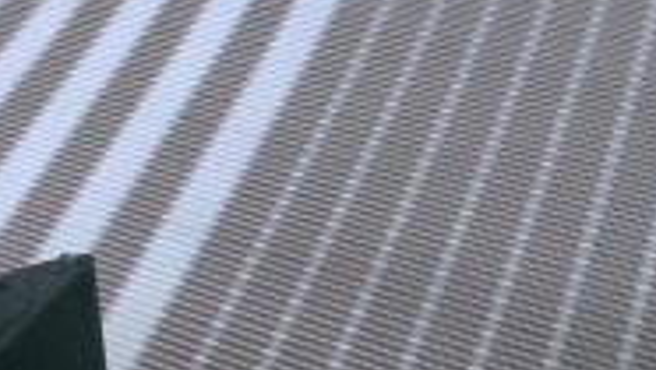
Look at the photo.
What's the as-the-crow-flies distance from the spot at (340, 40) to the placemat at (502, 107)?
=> about 45 millimeters
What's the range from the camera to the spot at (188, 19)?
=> about 203 millimeters
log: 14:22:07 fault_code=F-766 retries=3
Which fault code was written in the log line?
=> F-766
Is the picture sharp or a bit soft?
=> A bit soft and blurry
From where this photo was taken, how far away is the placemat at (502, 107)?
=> about 173 millimeters
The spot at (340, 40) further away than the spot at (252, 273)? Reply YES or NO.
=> YES
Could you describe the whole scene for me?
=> A woven, grey-brown surface with pale stripes fills almost the whole view. The stripes are broad on the left and thin on the right, all running diagonally. A dark, angular piece, probably part of the gripper, pokes in at the bottom left corner.
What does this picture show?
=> It shows a close view of a striped, woven mat-like surface with a dark gripper part at the lower left corner.
